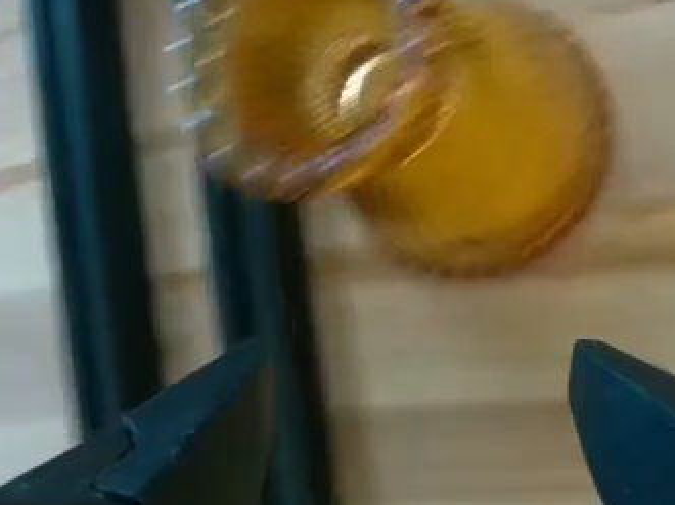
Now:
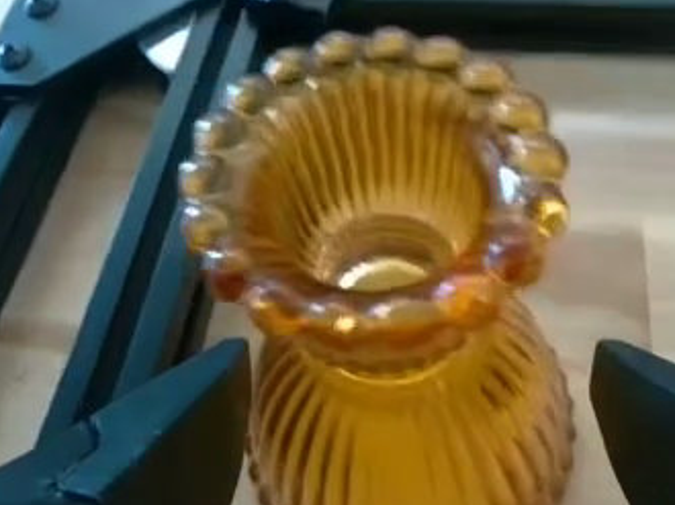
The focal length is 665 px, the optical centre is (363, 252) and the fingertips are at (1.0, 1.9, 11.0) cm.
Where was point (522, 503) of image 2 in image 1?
[569, 179]
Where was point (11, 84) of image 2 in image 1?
out of view
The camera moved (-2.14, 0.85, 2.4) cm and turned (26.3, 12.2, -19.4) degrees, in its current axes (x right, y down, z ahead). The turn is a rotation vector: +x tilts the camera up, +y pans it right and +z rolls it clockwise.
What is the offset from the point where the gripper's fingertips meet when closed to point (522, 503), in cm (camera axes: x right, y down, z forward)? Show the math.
Same point in image 1: (569, 179)
Lens distortion: small
With the camera's turn undone = (569, 179) rotated by (-26.3, -12.2, 19.4) degrees = (391, 539)
Shift in x = 391 − 522 = -131 px
Pixels from centre = 391 − 363 = 28 px
Depth = (focal length × move right − pixels from centre × move ahead) / shift = (665 × (-2.14) − 28 × 2.4) / (-131) = (-1423.1 − 67.2) / (-131) = -1490.3 / (-131) = 11.4 cm
Right of the camera = (x − centre x) × depth / focal length = (522 − 363) × 11.4 / 665 = 2.7 cm
Down from the camera = (y − centre y) × depth / focal length = (503 − 252) × 11.4 / 665 = 4.3 cm
Offset = (right, down, depth) − fingertips = (2.7, 4.3, 11.4) − (1.0, 1.9, 11.0) = (1.7, 2.4, 0.4) cm
Between the fingers? no
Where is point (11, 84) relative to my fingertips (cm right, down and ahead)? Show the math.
Same point in image 1: out of view, so can't triangulate
Depth ≈ 17.7 cm
Right of the camera = (x − centre x) × depth / focal length = (11 − 363) × 17.7 / 665 = -9.4 cm
Down from the camera = (y − centre y) × depth / focal length = (84 − 252) × 17.7 / 665 = -4.5 cm
Offset = (right, down, depth) − fingertips = (-9.4, -4.5, 17.7) − (1.0, 1.9, 11.0) = (-10.4, -6.4, 6.7) cm
Between the fingers? no
